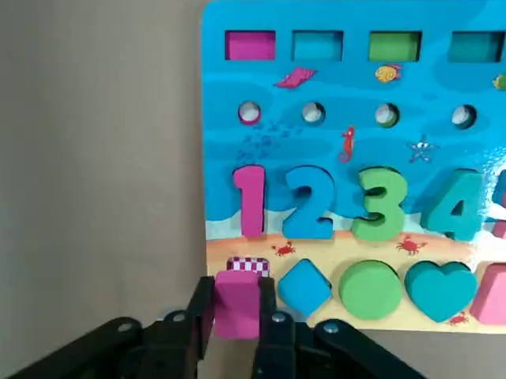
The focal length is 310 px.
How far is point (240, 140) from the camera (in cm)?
16.0
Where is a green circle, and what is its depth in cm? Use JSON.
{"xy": [369, 284], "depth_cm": 16.9}
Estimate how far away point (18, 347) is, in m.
0.203
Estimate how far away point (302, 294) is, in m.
0.174
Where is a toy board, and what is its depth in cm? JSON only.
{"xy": [353, 114], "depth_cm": 15.5}
